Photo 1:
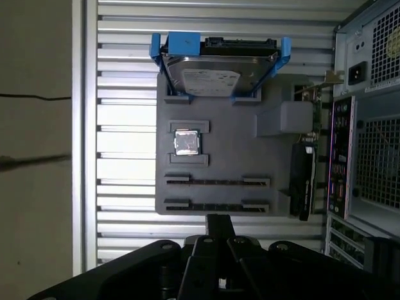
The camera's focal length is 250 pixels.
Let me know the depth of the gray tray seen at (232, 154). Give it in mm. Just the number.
362
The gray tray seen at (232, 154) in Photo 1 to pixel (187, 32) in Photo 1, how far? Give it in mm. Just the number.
194
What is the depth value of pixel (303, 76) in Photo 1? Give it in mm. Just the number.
367
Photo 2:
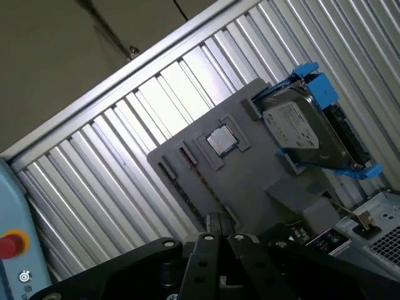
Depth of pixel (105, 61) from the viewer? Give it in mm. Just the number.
1099
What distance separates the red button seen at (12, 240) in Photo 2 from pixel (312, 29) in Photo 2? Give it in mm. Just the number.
510
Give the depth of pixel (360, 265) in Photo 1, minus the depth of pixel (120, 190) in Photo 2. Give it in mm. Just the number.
-75
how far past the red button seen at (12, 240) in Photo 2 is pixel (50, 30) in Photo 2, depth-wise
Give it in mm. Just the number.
760
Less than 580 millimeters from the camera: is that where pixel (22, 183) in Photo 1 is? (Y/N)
N.
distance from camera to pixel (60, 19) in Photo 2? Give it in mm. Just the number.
1075
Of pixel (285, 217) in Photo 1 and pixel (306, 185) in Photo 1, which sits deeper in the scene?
pixel (285, 217) in Photo 1
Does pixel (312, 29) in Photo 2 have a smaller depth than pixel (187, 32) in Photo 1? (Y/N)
N.
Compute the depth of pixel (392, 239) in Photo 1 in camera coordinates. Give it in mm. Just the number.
243
